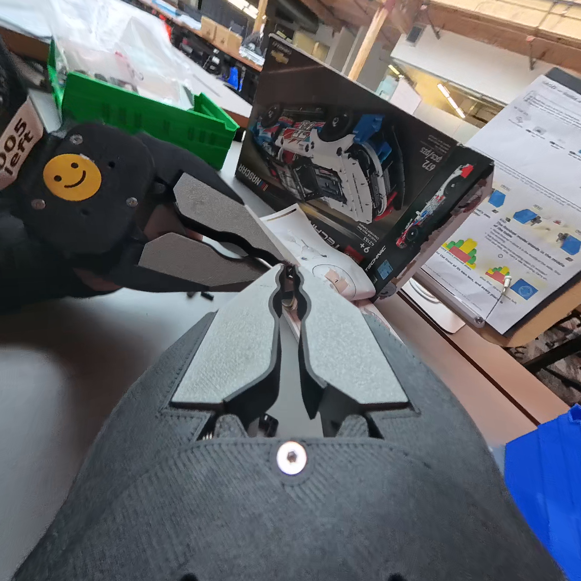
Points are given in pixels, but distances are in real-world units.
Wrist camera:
- point-to-point distance the spot at pixel (558, 363)–the spot at pixel (274, 220): 2991 mm
- the spot at pixel (558, 363) minus the spot at pixel (522, 120) depth: 1671 mm
- the spot at pixel (522, 120) ↔ the spot at pixel (430, 132) distance: 284 mm
